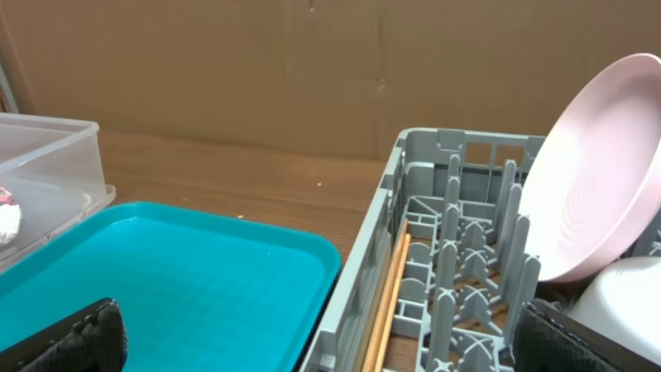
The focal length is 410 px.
> Check if the spot at column 202, row 209 is closer to camera than the spot at column 472, row 246. True or false?
false
> Depth reading at the spot at column 34, row 261? Report lengths in inches.
15.7
> Which has the larger distance to the camera, the spot at column 426, row 201 or the spot at column 171, row 8?
spot at column 171, row 8
> How far from the camera would you say the spot at column 641, row 118 is? Report lengths in inches.
11.6
> If I'm looking through this camera, how far away is the spot at column 36, row 241? Report lengths in inches.
17.2
